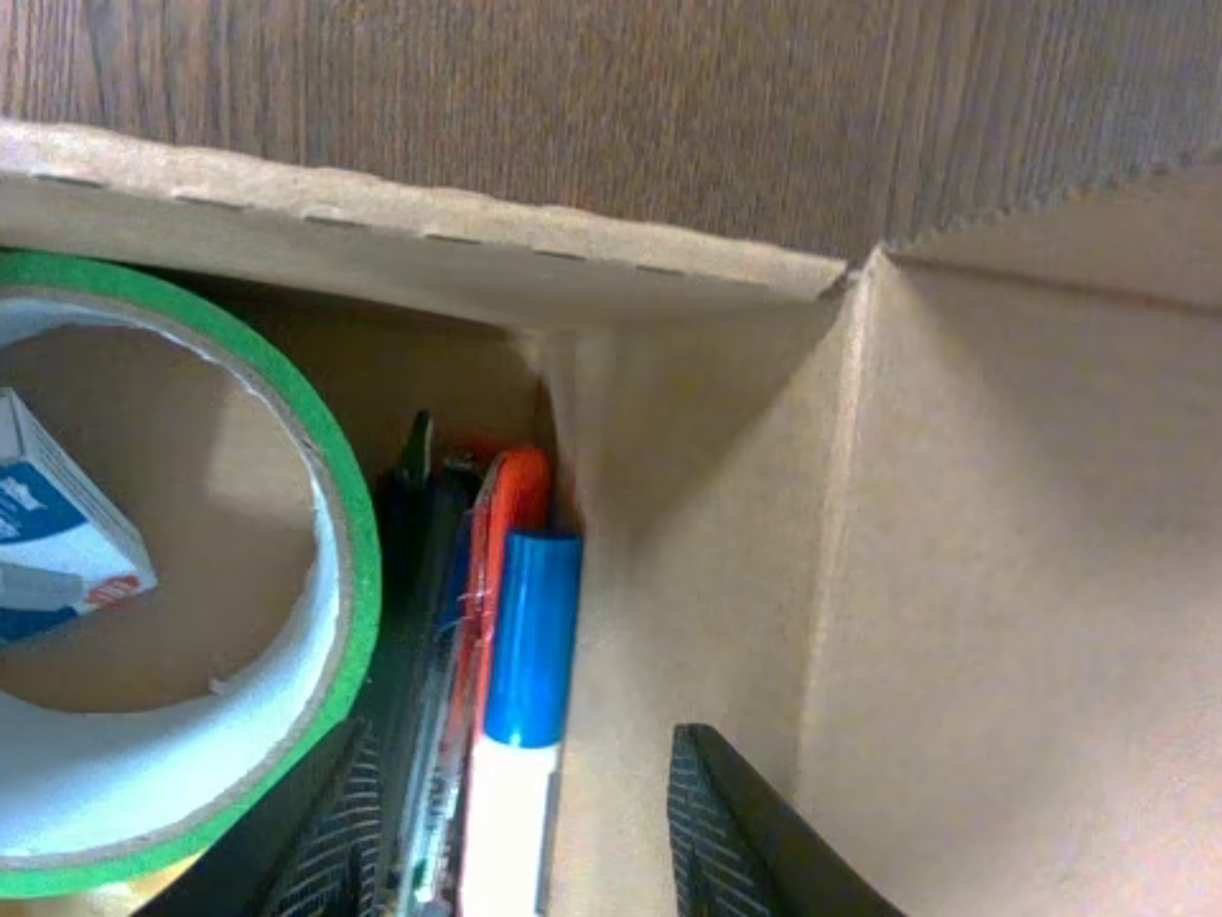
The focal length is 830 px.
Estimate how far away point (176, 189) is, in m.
0.06
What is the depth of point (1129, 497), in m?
0.10
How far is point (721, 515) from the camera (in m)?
0.11
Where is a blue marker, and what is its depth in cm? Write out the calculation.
Location: (525, 704)
Edge pixels: (486, 721), (561, 730)
Size in pixels = √((561 - 486)² + (730 - 721)²) = 76 px
Physical size ≈ 1.4 cm
Distance from the camera = focal length · physical size / size in pixels = 830 · 1.4 / 76 = 15.3 cm
